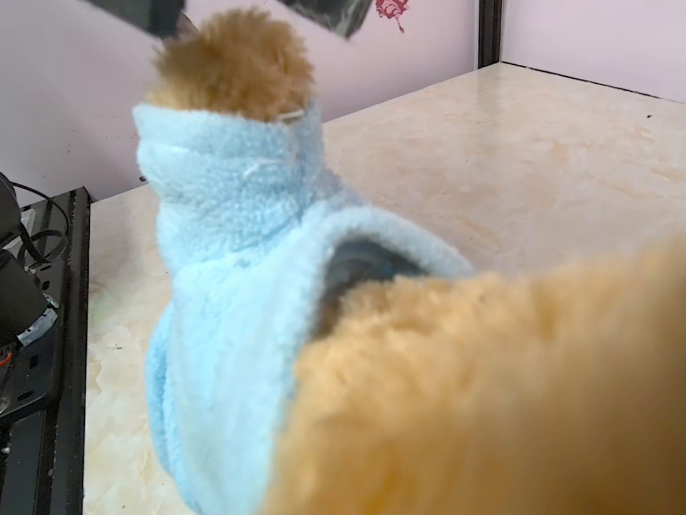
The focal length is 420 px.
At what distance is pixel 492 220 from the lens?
0.40 m

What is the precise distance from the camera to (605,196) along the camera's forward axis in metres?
0.39

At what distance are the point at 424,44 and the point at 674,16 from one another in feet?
1.21

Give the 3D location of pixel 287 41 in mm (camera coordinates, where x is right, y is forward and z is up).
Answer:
(-13, 104, 47)

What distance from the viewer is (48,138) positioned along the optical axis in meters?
0.60

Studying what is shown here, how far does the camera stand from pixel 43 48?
0.56 m

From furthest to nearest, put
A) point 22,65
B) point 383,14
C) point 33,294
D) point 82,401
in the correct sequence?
point 383,14, point 22,65, point 33,294, point 82,401

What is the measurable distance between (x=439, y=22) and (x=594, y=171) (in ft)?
1.51

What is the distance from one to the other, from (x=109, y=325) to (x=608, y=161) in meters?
0.51

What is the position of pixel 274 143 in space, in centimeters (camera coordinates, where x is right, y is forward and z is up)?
(-1.4, 9.5, 2.3)

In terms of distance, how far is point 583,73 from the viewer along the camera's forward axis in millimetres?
668

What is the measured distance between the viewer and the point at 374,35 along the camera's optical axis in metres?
0.73

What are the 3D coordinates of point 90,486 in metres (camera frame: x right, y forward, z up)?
(-0.152, 0.257, -0.130)

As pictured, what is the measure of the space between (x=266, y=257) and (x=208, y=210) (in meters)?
0.02

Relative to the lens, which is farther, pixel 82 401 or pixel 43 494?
pixel 82 401

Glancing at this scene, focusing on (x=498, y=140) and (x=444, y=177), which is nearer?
(x=444, y=177)

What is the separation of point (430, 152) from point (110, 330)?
391mm

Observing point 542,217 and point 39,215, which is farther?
point 39,215

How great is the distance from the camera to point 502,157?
0.49 metres

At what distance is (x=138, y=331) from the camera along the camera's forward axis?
0.36 metres

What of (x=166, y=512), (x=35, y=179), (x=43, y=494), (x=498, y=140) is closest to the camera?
(x=166, y=512)

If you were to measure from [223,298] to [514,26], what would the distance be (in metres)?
0.84

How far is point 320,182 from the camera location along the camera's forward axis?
107 millimetres
